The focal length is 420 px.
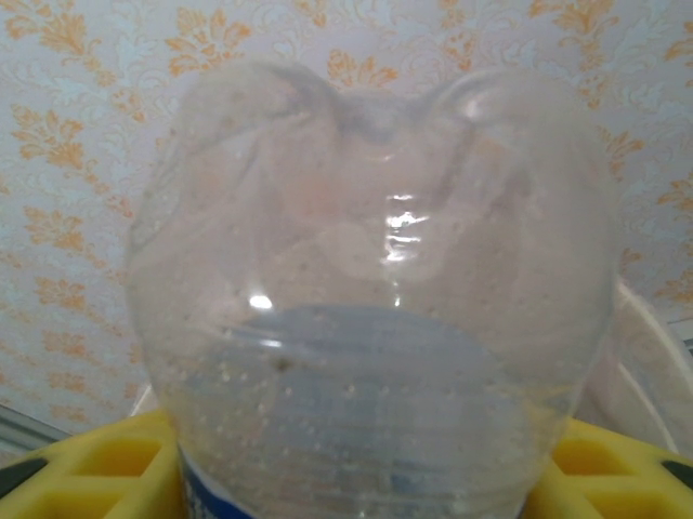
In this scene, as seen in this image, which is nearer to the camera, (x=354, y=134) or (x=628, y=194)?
(x=354, y=134)

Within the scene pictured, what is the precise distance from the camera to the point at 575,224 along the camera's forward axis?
1.152 feet

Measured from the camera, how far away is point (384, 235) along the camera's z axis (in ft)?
0.889

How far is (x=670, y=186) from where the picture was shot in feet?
1.080

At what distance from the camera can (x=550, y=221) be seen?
0.346 meters

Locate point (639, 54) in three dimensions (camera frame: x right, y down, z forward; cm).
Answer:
(17.9, -12.5, 26.1)

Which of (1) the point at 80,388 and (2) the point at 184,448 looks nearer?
(2) the point at 184,448

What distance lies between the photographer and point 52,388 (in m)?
0.557

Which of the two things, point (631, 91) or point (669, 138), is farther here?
point (669, 138)

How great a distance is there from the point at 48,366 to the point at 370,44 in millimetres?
537

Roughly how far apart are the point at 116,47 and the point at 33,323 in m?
0.350

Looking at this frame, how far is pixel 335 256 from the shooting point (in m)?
0.276

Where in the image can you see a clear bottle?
(368, 324)

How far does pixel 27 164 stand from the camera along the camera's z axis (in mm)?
319

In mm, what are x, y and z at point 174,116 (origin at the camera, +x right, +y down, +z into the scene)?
(-122, -97, 291)

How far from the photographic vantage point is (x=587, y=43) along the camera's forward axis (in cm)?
25.7

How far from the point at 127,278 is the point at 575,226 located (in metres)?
0.409
